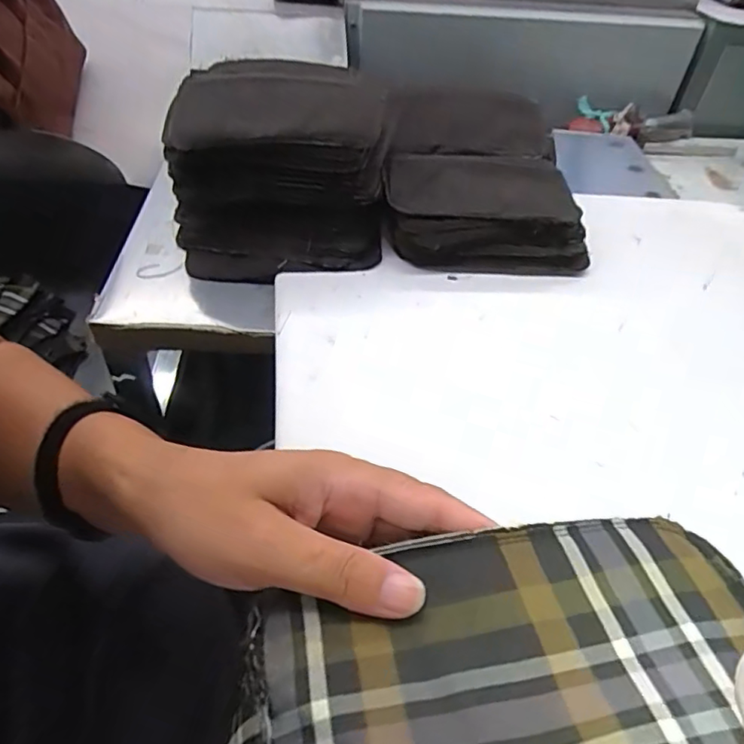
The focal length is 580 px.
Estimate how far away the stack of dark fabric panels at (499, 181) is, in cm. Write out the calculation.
Edge pixels: (387, 211), (581, 211)
Physical span ~ 21.7 cm
Span in the image = 581 - 387 = 194 px
Depth = focal length * physical span / span in the image = 580 * 21.7 / 194 = 64.9 cm
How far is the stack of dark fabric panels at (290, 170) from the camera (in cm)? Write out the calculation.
Edge pixels: (162, 144), (388, 144)
Physical span ~ 22.0 cm
Span in the image = 388 - 162 = 226 px
Depth = focal length * physical span / span in the image = 580 * 22.0 / 226 = 56.5 cm
